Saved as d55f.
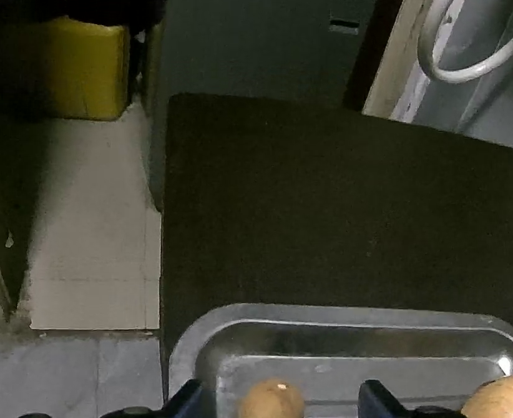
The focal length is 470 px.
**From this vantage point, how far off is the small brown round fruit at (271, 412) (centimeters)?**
16.8 cm

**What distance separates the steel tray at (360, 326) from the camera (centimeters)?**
21.9 cm

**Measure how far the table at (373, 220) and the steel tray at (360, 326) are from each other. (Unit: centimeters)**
10.3 cm

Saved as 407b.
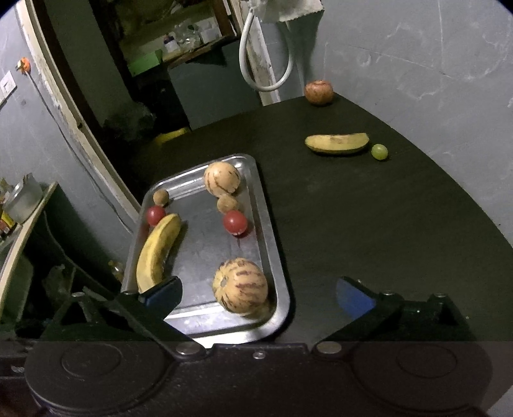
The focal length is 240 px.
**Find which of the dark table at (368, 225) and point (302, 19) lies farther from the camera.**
Point (302, 19)

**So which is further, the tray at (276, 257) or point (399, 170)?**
Point (399, 170)

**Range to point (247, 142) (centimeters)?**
46.2 cm

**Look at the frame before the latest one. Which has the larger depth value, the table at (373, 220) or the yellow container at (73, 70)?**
The yellow container

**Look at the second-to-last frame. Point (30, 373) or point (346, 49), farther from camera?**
Point (346, 49)

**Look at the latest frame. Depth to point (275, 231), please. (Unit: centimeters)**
29.6 cm

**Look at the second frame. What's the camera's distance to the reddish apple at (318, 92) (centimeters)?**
47.5 cm

